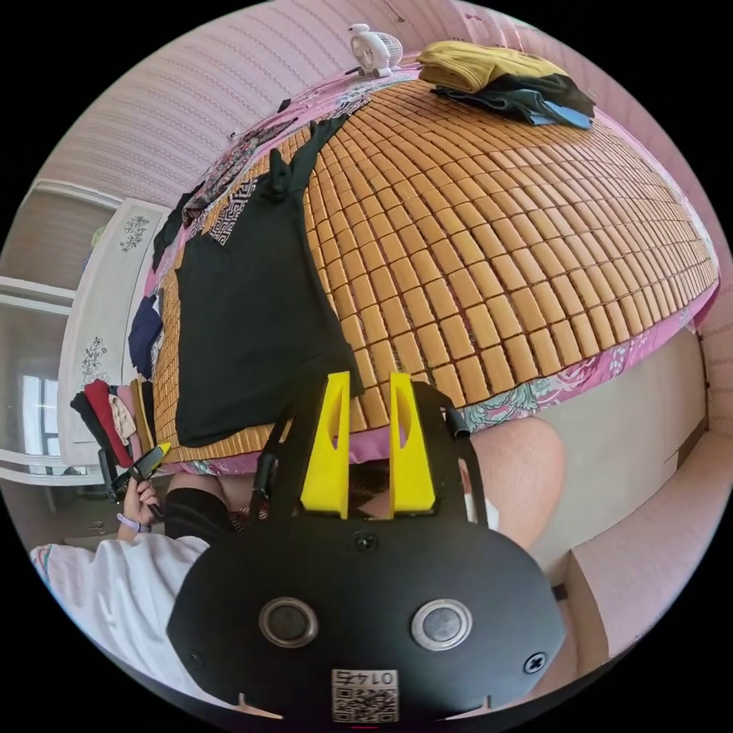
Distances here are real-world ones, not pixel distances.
The direct distance between point 473,417 and point 305,489 works out to 7 inches.
The 3D distance between point 264,434 and point 508,462 comes to 11 inches.
Measured point to point, point 537,353 and point 216,356 are 17 inches apart.
The camera sees point 216,356 at a depth of 12 inches.
Looking through the camera, point 508,462 is about 6 inches away.
The depth of point 537,353 is 6 inches.
Point 264,434 has a depth from the camera of 10 inches.
Looking through the camera, point 473,417 is about 7 inches away.
